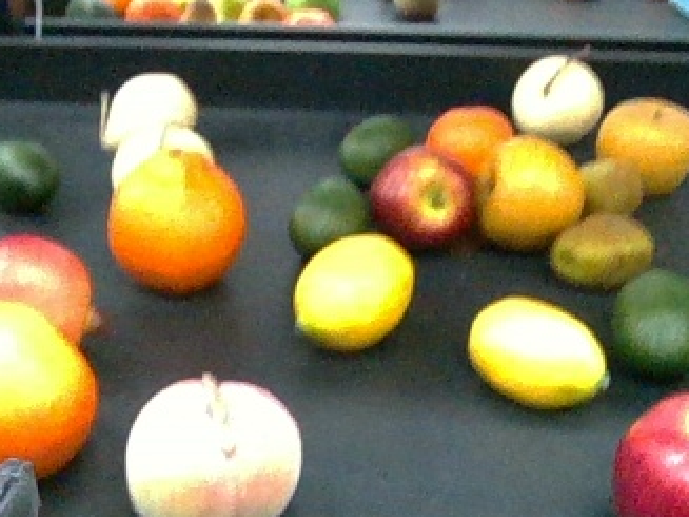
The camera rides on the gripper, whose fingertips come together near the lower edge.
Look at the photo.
What's the spacing between the jaw tips and the bright yellow elongated lemon in centimetres? Leave out the unit.

40.0

